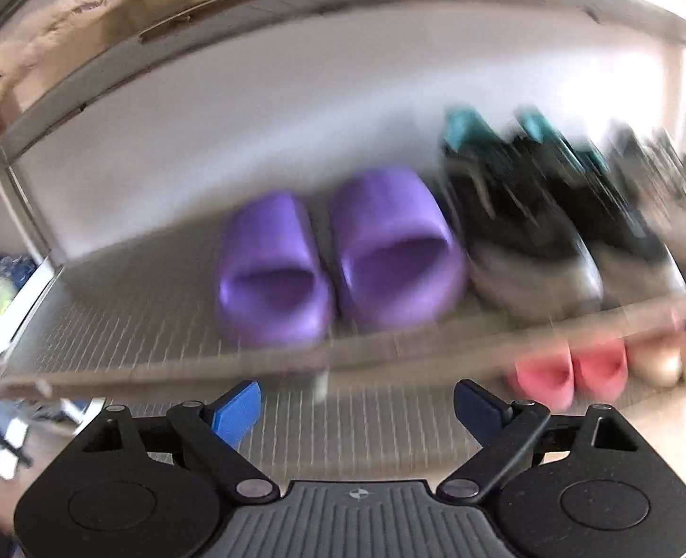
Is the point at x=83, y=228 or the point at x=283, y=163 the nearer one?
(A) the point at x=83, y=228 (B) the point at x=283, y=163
(B)
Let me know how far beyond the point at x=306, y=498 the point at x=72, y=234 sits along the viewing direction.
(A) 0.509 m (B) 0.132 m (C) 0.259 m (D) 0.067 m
(A)
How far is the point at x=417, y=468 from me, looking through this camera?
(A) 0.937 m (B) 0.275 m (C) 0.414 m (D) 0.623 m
(C)
